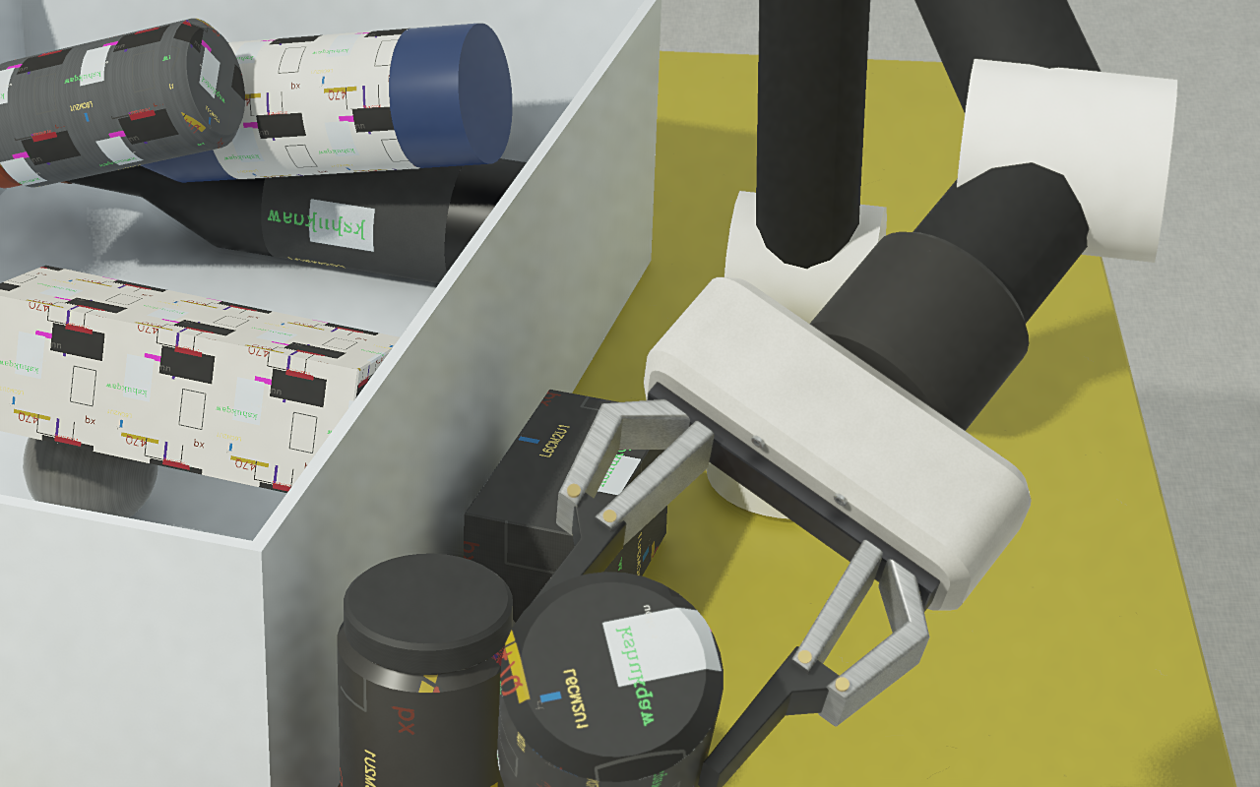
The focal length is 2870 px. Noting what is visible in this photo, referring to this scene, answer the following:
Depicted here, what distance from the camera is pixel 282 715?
1168mm

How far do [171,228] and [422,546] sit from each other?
0.452m

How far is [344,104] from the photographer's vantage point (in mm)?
1536

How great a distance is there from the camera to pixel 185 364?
4.291 ft

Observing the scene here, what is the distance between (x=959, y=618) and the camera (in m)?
1.390

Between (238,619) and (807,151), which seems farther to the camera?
(807,151)

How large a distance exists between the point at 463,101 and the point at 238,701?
46.6 cm

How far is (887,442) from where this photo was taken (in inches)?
37.70

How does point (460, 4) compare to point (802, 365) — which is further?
point (460, 4)

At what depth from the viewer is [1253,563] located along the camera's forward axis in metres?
2.623

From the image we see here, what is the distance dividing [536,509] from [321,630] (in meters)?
0.158

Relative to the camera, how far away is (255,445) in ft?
4.292

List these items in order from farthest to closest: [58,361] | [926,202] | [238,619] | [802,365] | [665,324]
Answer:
1. [926,202]
2. [665,324]
3. [58,361]
4. [238,619]
5. [802,365]

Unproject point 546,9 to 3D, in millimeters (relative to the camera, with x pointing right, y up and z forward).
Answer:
(-47, 218, 1631)

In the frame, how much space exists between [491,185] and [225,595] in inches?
20.76

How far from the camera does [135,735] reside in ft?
3.855

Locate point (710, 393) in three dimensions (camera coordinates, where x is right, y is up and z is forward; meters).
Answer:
(0.027, 0.000, 0.965)
